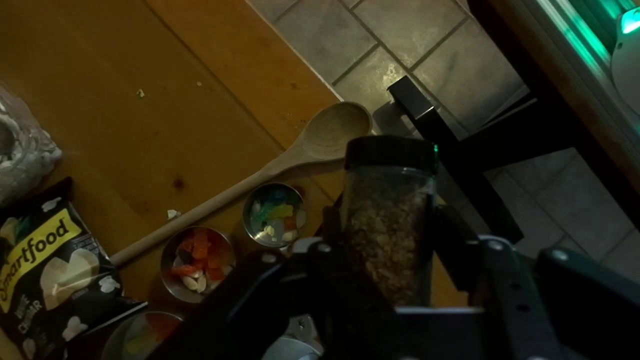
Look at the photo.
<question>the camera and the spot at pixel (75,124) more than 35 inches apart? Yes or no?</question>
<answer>No</answer>
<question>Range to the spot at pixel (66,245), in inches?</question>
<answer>About 13.3 inches</answer>
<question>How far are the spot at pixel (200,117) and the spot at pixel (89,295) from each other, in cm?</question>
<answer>About 19.5 centimeters</answer>
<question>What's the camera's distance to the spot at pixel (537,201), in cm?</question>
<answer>About 130.0 centimeters</answer>
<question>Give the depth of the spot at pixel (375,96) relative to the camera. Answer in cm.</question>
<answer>About 134.0 centimeters</answer>
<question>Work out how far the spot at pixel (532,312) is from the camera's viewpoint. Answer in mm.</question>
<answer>About 86 millimeters</answer>
